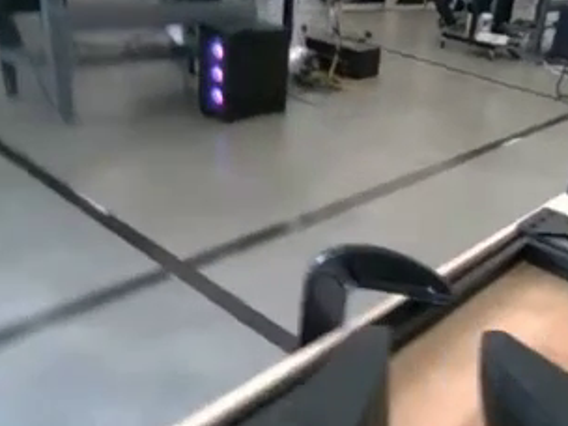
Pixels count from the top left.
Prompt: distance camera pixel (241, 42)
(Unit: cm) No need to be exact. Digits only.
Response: 293

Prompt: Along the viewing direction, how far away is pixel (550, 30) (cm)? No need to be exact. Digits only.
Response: 464

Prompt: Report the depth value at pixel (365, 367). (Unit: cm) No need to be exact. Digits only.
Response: 8

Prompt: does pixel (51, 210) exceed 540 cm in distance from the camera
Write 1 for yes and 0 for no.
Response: 0

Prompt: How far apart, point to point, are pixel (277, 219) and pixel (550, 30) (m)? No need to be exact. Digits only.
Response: 3.56

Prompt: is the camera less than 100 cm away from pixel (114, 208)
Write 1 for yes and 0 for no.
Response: 0

